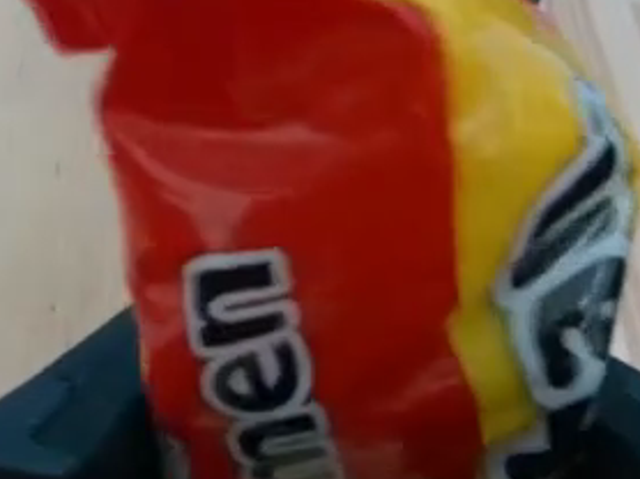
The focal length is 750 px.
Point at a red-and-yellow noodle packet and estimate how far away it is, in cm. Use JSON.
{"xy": [371, 153], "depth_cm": 5.5}
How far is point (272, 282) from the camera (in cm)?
5.7
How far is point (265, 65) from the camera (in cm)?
5.5
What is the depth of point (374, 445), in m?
0.061
